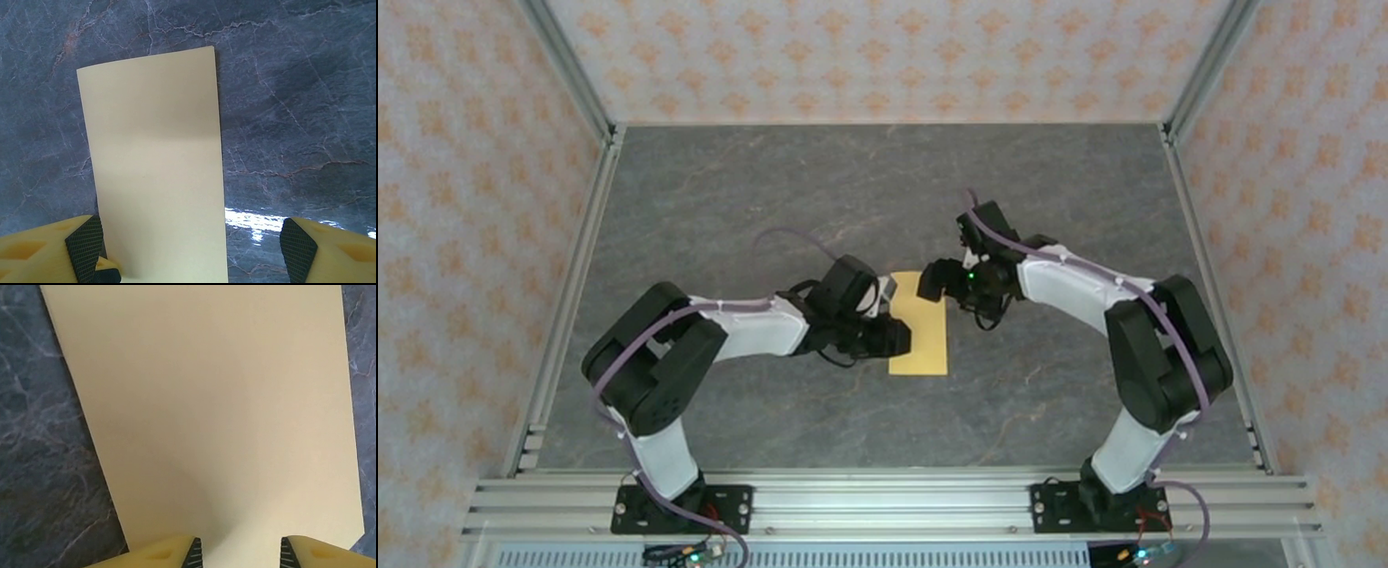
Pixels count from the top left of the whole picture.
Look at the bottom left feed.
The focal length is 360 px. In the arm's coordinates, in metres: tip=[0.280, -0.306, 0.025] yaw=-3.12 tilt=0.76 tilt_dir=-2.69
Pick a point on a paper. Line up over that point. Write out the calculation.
Paper: at (213, 363)
Where the gripper would land: (212, 533)
Gap right in the image: about 0.002 m
Gap up in the image: about 0.048 m
Image right, in the arm's axes = (cos(yaw), sin(yaw)) = (cos(-3.12), sin(-3.12)) = (-1.000, -0.022)
Image up, in the arm's axes = (-sin(yaw), cos(yaw)) = (0.022, -1.000)
Move = gap right * image right + gap up * image up = 0.002 * (-1.000, -0.022) + 0.048 * (0.022, -1.000) = (-0.001, -0.048) m
Goal = tip + move = (0.280, -0.306) + (-0.001, -0.048) = (0.279, -0.354) m
Length of the move = sqrt((-0.001)^2 + (-0.048)^2) = 0.048 m
Lined up already (within 0.02 m)? 0.048 >= 0.02, so no
